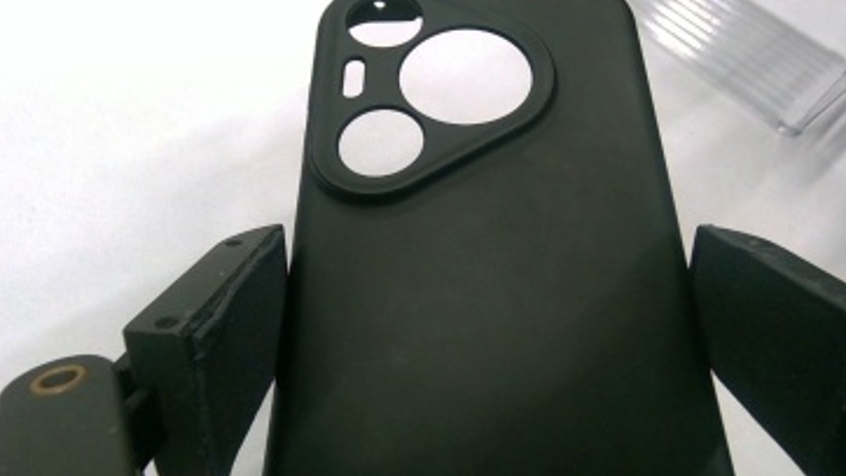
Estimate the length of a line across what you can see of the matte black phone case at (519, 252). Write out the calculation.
Actual size: about 6.8 cm
Endpoints: (294, 251), (682, 253)
Apparent size = sqrt((682 - 294)^2 + (253 - 251)^2) = 388 px
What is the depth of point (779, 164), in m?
0.241
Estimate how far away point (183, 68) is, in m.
0.214
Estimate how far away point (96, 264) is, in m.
0.164
